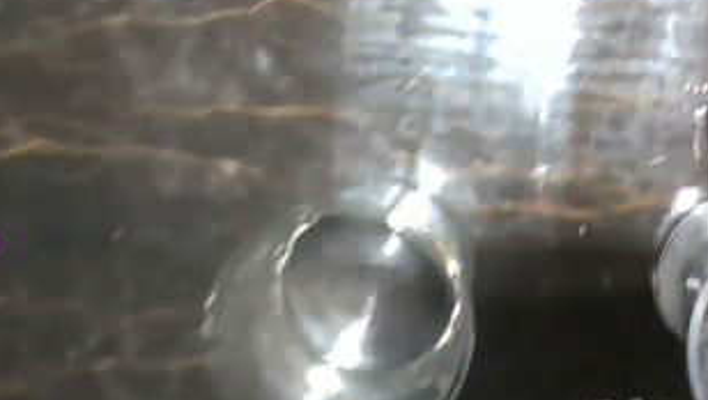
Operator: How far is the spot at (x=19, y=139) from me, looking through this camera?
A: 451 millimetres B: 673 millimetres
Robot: A
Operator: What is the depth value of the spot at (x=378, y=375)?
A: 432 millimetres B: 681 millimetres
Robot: A
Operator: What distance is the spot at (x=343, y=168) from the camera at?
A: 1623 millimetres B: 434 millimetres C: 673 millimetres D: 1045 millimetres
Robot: B
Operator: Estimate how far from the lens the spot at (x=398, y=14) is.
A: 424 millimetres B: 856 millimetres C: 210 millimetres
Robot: A
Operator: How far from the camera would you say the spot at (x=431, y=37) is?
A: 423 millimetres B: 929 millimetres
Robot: A
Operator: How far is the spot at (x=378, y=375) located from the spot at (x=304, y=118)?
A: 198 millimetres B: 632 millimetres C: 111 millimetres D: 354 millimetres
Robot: C
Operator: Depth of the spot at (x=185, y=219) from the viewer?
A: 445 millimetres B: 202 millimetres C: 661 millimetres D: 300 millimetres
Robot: A
